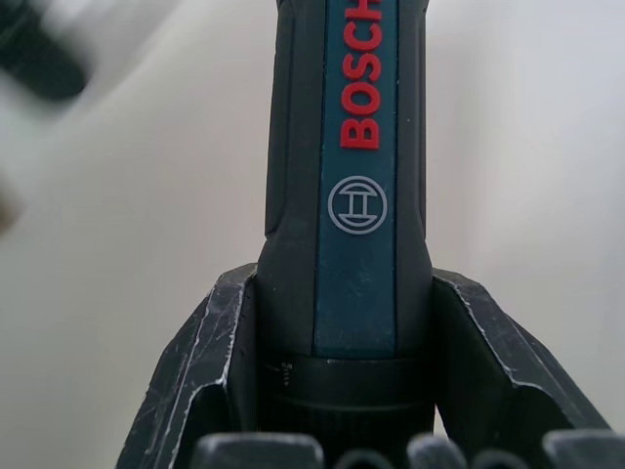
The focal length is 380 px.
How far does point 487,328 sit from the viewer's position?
0.064 m

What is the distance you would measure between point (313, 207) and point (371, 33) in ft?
0.126

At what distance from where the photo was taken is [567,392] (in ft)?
0.186

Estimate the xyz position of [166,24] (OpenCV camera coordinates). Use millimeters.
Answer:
(-85, -120, 217)

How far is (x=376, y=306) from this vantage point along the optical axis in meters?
0.072

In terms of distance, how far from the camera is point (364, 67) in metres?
0.077

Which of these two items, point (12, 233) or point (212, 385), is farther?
point (12, 233)

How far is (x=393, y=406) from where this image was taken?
7.0 centimetres

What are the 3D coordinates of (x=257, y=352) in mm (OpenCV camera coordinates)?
(-11, 24, 77)

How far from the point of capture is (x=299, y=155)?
0.253 feet

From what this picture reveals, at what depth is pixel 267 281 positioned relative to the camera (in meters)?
0.077

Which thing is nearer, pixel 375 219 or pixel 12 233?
pixel 375 219

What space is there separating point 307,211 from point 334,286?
0.015m

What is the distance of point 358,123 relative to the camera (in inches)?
3.00

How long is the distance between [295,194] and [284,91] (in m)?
0.023

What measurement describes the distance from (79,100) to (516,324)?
0.800ft

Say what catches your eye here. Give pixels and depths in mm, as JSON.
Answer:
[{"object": "screwdriver", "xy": [355, 195], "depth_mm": 74}]

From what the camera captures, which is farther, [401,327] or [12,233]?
[12,233]
